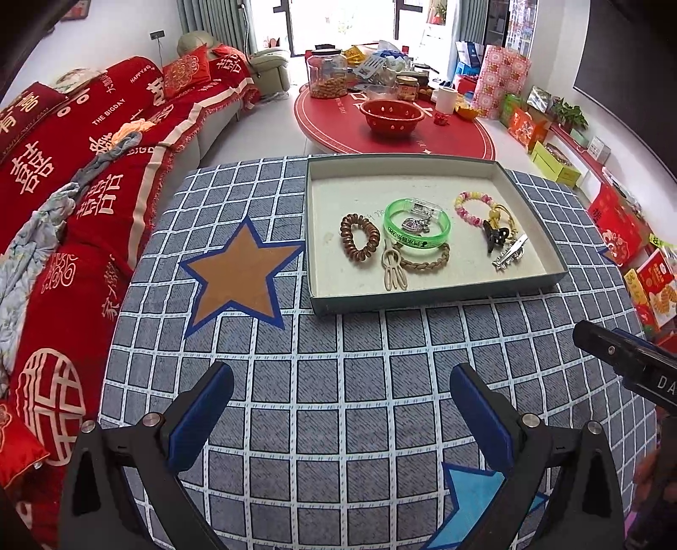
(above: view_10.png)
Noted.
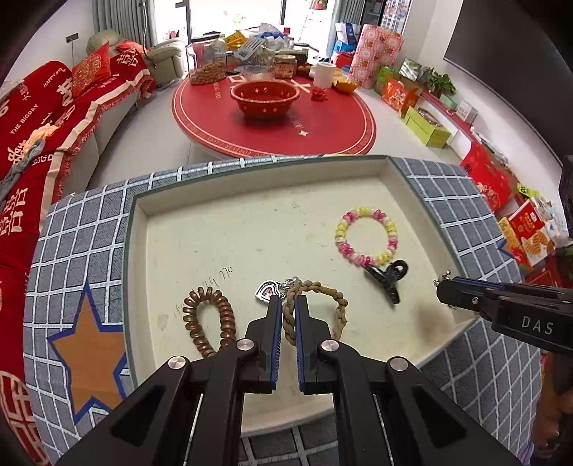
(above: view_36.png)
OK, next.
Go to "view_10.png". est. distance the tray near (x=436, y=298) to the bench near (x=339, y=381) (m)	0.11
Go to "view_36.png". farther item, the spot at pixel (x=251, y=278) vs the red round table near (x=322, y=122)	red round table near (x=322, y=122)
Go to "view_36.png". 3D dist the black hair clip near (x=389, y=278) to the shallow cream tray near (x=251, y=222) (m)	0.13
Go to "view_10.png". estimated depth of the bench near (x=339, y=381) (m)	0.20
